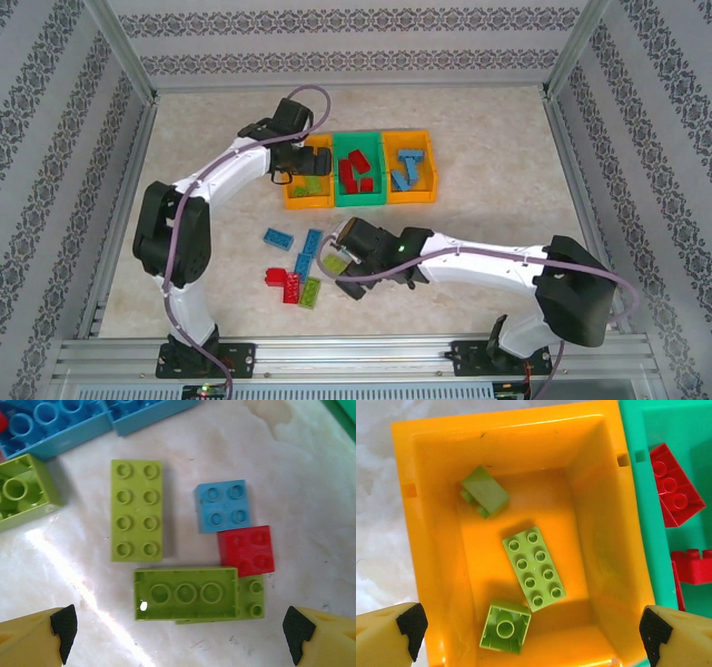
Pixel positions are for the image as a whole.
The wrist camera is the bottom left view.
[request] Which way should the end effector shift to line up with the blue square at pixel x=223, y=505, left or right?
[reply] Right.
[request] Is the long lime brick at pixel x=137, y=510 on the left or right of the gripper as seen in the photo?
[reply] Left.
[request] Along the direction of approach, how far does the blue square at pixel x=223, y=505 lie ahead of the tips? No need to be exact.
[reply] Approx. 7 cm.
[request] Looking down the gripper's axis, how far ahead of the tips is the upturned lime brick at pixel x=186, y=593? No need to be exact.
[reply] Approx. 4 cm.
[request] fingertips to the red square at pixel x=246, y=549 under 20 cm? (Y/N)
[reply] Y.
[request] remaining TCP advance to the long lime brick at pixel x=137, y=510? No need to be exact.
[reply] Approx. 6 cm.
